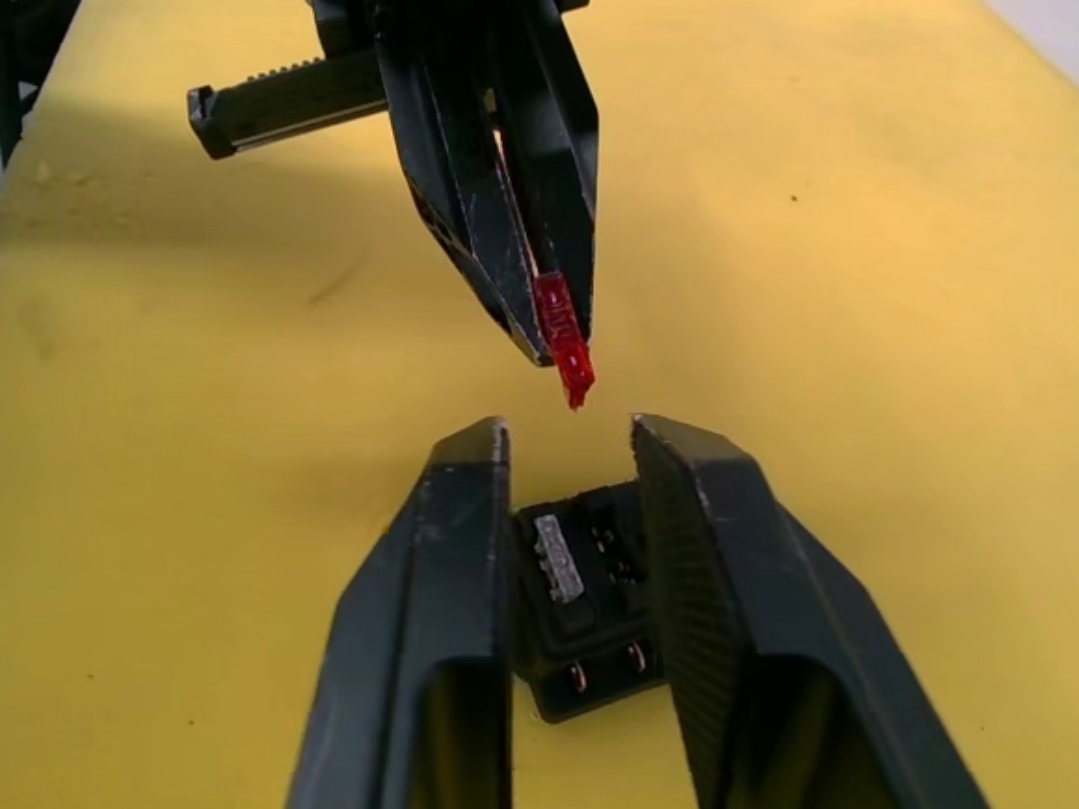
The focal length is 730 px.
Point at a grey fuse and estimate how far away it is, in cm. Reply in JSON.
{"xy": [559, 557], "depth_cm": 16.0}
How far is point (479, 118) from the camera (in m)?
0.133
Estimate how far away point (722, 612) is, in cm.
6.5
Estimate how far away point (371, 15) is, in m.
0.141
